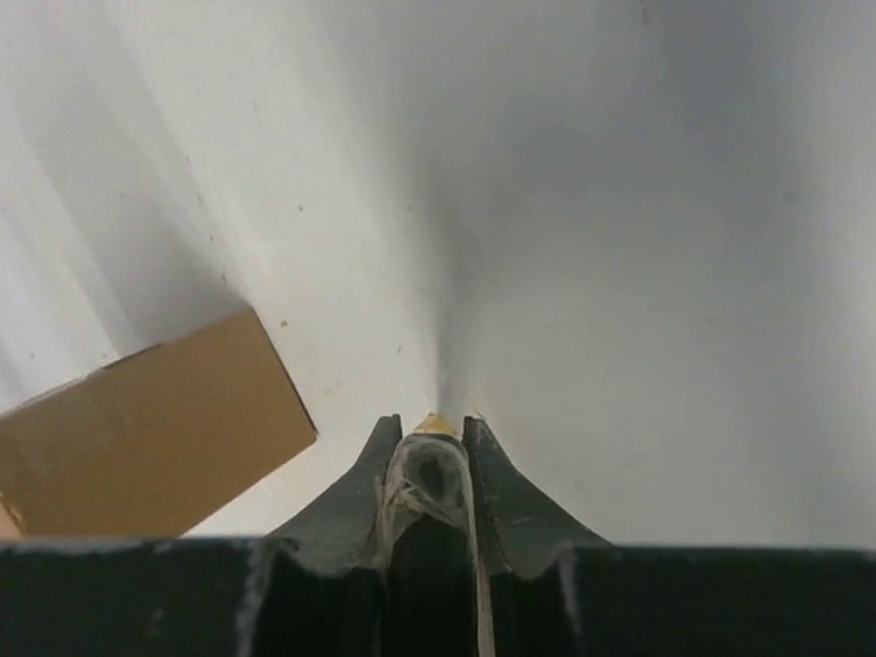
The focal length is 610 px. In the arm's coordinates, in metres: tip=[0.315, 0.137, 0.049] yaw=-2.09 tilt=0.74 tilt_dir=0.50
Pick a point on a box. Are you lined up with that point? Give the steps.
Box: at (137, 448)
Spot straight below the gripper: (510, 372)
Gap right in the picture ≈ -0.098 m
Gap up in the picture ≈ -0.033 m
Picture right, in the arm's axes = (cos(yaw), sin(yaw)) = (cos(-2.09), sin(-2.09)) = (-0.496, -0.868)
Picture up, in the arm's axes = (-sin(yaw), cos(yaw)) = (0.868, -0.496)
Move = gap right × picture right + gap up × picture up = -0.098 × (-0.496, -0.868) + (-0.033) × (0.868, -0.496) = (0.020, 0.101) m
Target = tip + move = (0.315, 0.137) + (0.020, 0.101) = (0.335, 0.238) m
Distance to move = √(0.020² + 0.101²) = 0.103 m
Lined up (within 0.02 m)? 0.103 ≥ 0.02, so no
